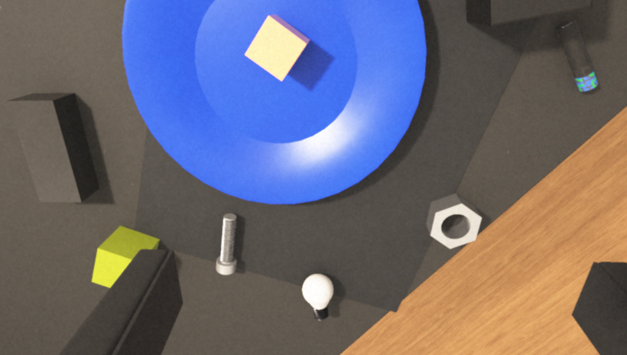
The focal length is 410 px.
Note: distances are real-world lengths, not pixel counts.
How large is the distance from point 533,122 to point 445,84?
6.6 centimetres

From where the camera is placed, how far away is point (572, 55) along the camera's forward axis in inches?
9.68

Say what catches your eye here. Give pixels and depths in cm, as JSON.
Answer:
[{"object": "bolt", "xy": [227, 246], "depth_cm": 31.3}, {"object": "cube", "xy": [119, 254], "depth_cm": 29.9}, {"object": "bulb", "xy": [318, 294], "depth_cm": 31.1}, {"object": "nut", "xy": [457, 231], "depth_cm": 29.8}, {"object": "block", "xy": [277, 47], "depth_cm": 23.5}, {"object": "plate", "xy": [264, 114], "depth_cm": 27.8}]

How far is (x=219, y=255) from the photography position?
1.086ft

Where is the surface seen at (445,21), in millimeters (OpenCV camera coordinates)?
(81, -96, 251)

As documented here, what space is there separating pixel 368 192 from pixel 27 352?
1.199 ft

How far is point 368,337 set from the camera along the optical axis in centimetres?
134.6

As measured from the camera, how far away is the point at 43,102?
0.266 metres

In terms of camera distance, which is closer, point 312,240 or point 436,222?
point 436,222

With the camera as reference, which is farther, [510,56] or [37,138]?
[37,138]

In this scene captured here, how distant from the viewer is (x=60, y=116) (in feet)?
0.894

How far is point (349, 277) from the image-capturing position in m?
0.331

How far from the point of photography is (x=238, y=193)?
287 millimetres

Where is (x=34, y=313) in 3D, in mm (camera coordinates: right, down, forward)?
(-254, 124, 372)

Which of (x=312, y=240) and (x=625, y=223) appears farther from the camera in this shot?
(x=625, y=223)

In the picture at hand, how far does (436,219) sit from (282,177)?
0.112 metres

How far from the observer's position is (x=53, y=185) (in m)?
0.290

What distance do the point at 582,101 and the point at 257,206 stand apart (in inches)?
9.22
